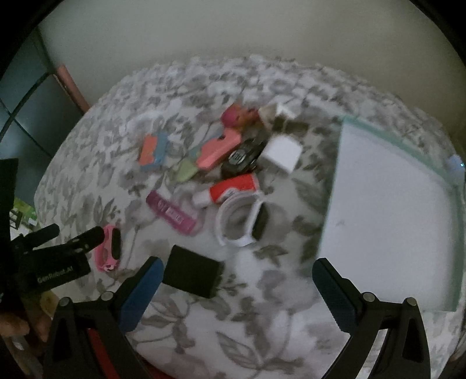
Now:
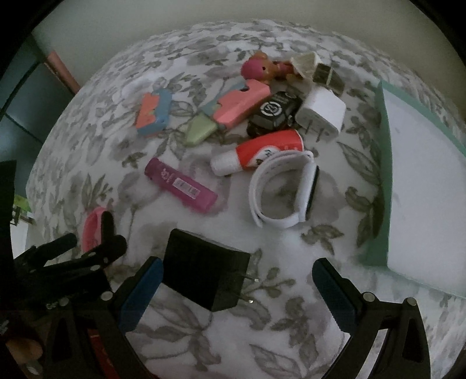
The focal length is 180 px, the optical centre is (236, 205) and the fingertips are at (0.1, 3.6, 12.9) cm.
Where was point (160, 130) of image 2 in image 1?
[157, 167]
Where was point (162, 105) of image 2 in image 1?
[159, 147]
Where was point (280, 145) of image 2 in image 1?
[240, 186]
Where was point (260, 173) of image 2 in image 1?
[223, 207]
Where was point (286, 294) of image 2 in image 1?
[241, 293]
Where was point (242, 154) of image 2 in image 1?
[214, 193]
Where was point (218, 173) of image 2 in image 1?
[196, 206]
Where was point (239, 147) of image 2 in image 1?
[212, 187]
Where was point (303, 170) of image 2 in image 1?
[252, 206]
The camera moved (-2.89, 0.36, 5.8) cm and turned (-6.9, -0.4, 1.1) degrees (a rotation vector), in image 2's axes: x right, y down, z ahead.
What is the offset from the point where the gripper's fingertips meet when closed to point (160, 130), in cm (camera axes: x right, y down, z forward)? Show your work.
In image 1: (157, 167)
Lens distortion: too large to triangulate
Depth ≈ 17.9 cm
Right of the camera ≈ -8.7 cm
Down from the camera ≈ -8.6 cm
From the fingertips = (right, down, depth) - fingertips = (-8.7, -8.6, 17.9) - (0.1, 3.6, 12.9) = (-8.8, -12.2, 5.0) cm
Between the fingers? no
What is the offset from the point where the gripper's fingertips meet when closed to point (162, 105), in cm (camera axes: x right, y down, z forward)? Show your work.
In image 1: (159, 147)
Lens distortion: too large to triangulate
Depth ≈ 17.5 cm
Right of the camera ≈ -8.6 cm
Down from the camera ≈ -11.7 cm
From the fingertips = (right, down, depth) - fingertips = (-8.6, -11.7, 17.5) - (0.1, 3.6, 12.9) = (-8.7, -15.3, 4.6) cm
Between the fingers? no
